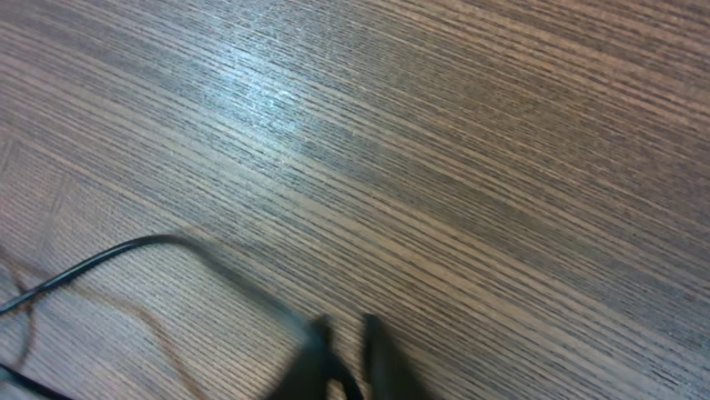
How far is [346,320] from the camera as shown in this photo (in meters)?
0.123

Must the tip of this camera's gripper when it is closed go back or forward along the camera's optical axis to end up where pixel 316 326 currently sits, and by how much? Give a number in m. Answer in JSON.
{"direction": "forward", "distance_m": 0.030}

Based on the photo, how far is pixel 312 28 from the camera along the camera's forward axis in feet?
0.412

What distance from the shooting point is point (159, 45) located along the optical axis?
140 millimetres

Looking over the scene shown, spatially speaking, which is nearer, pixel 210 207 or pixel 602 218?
pixel 602 218

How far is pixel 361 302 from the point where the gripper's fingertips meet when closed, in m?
0.027

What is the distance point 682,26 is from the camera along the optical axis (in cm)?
10.0

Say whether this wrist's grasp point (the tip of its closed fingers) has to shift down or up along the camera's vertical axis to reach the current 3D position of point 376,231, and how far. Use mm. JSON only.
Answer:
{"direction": "up", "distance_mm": 24}

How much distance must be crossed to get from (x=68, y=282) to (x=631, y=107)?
0.216 metres

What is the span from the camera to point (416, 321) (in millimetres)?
117

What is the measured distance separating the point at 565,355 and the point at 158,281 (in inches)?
5.71

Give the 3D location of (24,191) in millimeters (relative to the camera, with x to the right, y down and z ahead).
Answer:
(-143, -3, 157)

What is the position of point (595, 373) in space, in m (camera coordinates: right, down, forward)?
(0.072, 0.052, 0.105)

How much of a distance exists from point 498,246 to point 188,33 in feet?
0.446

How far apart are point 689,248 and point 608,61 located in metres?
0.058

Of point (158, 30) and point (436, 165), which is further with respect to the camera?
point (158, 30)

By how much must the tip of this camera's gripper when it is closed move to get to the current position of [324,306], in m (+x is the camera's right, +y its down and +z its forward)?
(-0.009, 0.002, 0.030)

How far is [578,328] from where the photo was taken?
10.6 centimetres

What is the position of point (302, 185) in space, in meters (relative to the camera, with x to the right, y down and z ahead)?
(-0.017, -0.005, 0.126)

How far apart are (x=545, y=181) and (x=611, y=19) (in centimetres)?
5.0

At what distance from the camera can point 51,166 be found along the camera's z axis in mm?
153

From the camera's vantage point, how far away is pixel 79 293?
0.491 ft

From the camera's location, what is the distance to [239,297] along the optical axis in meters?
0.132

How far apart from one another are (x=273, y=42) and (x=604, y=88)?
108 mm

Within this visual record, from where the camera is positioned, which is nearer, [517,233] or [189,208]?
[517,233]
